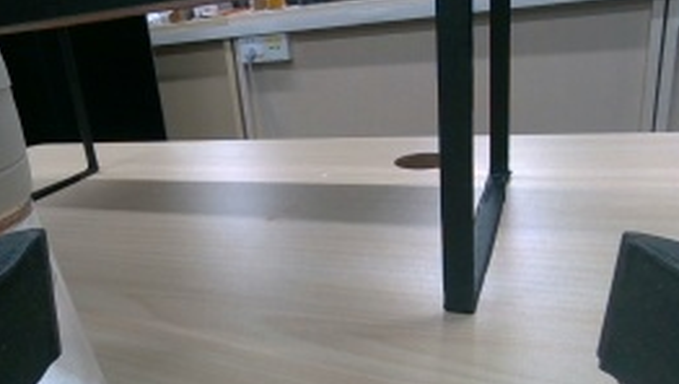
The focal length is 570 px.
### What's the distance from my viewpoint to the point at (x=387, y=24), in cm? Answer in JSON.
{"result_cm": 174.0}

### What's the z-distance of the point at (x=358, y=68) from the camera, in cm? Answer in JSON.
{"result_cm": 181.0}

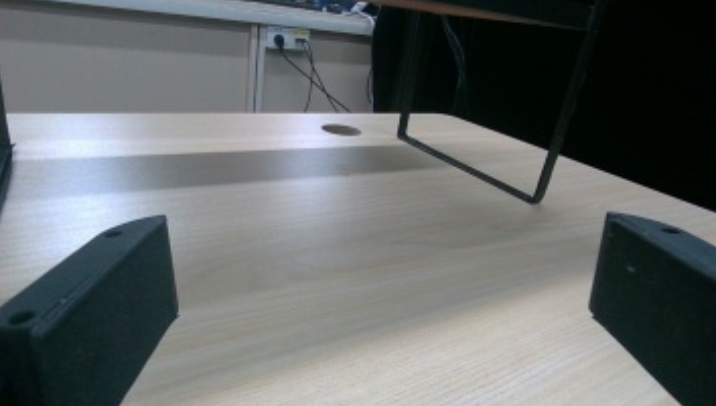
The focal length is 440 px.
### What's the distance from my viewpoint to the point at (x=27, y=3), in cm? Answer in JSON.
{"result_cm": 128.9}

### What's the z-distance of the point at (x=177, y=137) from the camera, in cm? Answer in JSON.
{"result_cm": 55.6}

